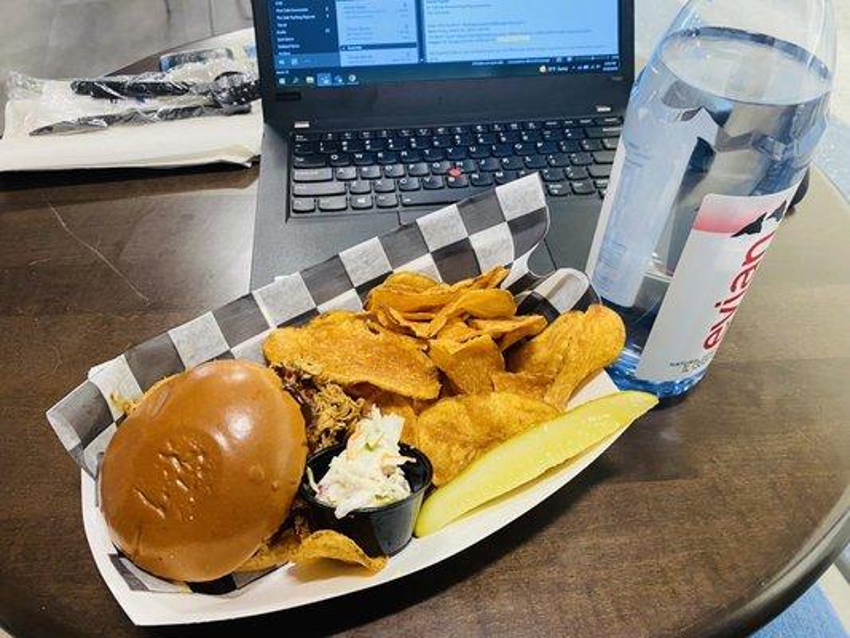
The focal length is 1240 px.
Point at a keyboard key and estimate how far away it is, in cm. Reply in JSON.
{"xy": [318, 189], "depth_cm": 84.3}
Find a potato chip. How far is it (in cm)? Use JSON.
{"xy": [354, 356], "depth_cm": 66.1}
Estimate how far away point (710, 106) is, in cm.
64.6
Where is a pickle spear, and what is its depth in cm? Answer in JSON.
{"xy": [530, 456], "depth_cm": 61.6}
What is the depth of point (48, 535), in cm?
63.0
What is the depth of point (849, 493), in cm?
65.2
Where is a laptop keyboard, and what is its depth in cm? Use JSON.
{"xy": [447, 161], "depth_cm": 86.8}
